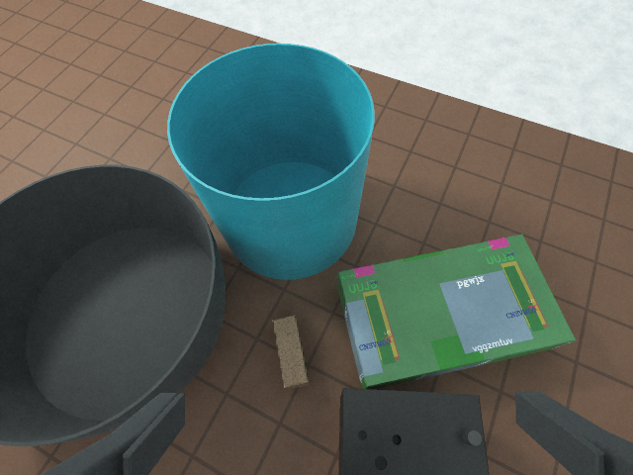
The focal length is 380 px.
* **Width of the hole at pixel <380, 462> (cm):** 0.7
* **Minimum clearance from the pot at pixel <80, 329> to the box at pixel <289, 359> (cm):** 3.9
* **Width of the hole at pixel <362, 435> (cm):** 0.5
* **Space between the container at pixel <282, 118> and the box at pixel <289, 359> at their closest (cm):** 3.8
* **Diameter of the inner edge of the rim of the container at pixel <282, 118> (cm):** 13.2
